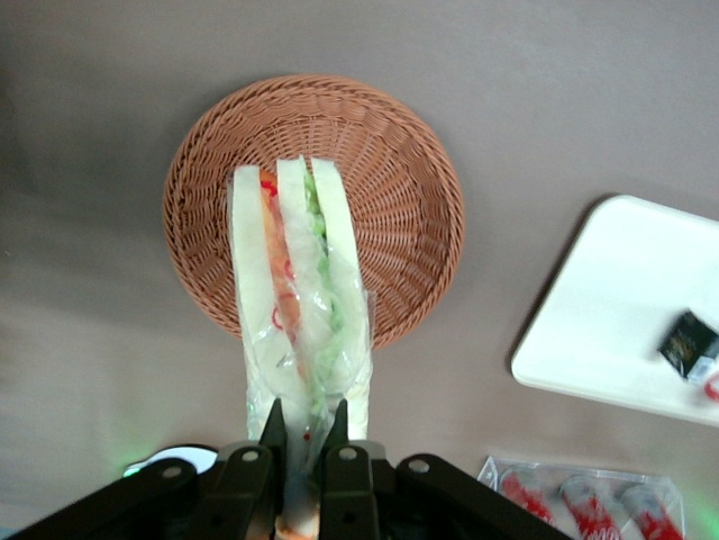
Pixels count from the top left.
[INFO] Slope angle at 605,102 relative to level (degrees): 0
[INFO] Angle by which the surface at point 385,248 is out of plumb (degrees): 82
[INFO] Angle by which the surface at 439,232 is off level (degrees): 61
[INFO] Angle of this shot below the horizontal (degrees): 63
